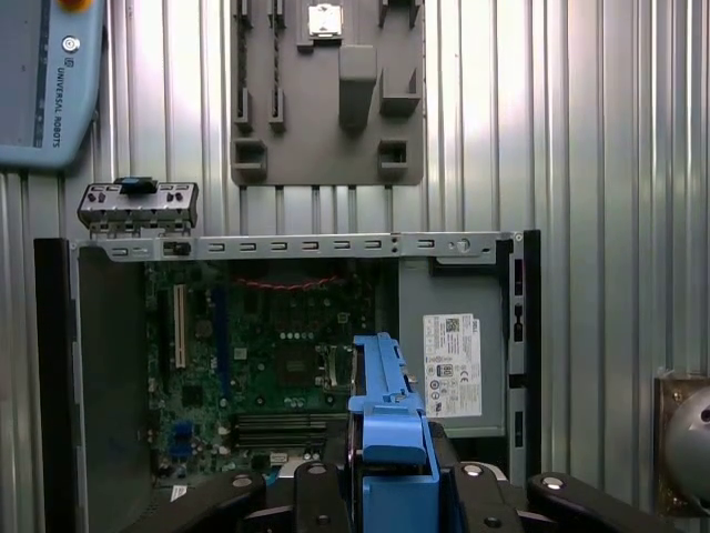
The picture puts the point at (541,160) at a depth of 48 cm.
The picture puts the point at (524,158) at a depth of 48 cm.
The picture puts the point at (637,76) at a depth of 48 cm.
